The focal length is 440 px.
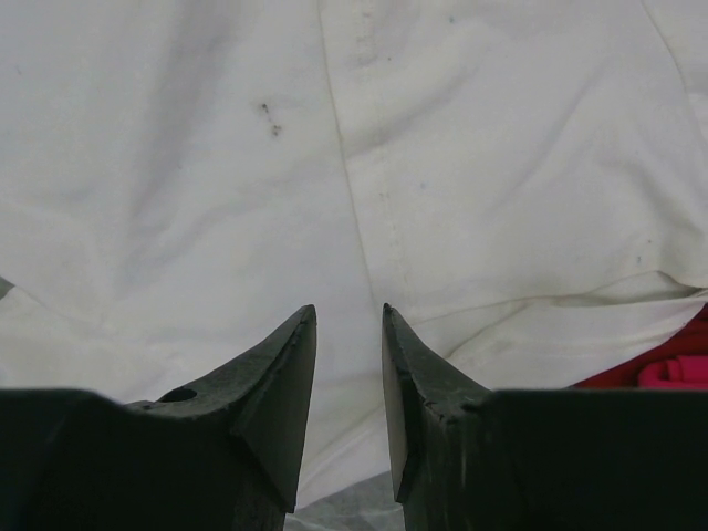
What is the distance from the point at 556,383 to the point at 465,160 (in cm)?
12.8

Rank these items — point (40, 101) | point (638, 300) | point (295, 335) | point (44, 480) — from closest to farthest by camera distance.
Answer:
point (44, 480) < point (295, 335) < point (40, 101) < point (638, 300)

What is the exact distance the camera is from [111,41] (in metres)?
0.187

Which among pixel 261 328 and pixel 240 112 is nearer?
pixel 240 112

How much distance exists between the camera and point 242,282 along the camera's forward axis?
0.742 ft

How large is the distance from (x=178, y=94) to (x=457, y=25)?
0.128 m

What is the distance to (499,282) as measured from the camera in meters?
0.231

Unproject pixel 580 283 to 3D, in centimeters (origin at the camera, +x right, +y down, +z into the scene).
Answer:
(11.7, 1.1, 23.2)

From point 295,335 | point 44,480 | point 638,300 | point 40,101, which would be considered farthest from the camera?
point 638,300

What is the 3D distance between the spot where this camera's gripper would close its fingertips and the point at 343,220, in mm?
79

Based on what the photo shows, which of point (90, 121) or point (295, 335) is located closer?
point (295, 335)

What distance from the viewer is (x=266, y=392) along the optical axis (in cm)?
7.8

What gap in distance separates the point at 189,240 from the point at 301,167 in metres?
0.068

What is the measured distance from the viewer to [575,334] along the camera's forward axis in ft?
0.745

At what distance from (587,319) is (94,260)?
25.4cm

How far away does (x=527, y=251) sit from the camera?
0.226m

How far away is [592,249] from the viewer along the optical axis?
0.227 metres

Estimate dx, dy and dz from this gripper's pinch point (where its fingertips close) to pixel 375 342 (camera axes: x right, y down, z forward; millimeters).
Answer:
(12, 25, 91)

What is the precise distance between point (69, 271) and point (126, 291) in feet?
0.097

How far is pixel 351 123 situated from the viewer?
202 mm

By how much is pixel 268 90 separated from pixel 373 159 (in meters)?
0.057

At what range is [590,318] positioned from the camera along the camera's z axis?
222 mm

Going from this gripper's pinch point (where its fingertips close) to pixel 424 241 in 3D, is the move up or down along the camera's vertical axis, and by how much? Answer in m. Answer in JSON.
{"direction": "up", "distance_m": 0.030}

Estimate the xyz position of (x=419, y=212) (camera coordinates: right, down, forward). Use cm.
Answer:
(2.8, -2.5, 21.7)

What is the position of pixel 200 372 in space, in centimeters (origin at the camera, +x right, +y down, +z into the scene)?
(-9.1, 6.1, 24.3)

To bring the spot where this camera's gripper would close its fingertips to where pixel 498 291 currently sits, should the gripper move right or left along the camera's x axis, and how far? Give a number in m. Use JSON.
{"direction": "right", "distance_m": 0.078}
